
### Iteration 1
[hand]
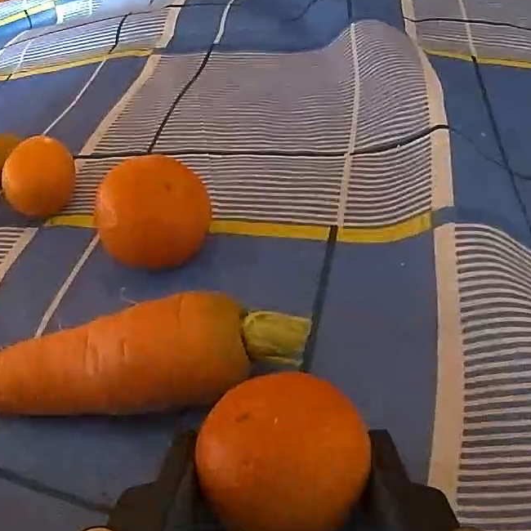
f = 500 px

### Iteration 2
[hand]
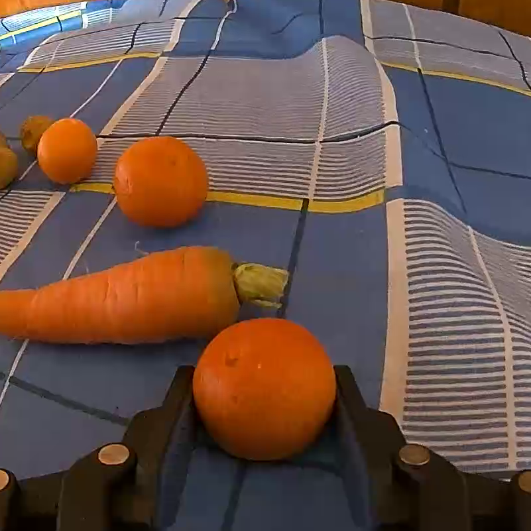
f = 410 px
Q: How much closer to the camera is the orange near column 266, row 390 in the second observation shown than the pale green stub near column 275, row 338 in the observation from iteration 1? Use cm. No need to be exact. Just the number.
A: 4
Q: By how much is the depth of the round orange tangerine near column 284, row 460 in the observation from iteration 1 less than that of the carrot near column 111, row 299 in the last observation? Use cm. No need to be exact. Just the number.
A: 3
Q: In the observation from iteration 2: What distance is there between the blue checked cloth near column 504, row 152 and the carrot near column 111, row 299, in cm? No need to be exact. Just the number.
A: 22
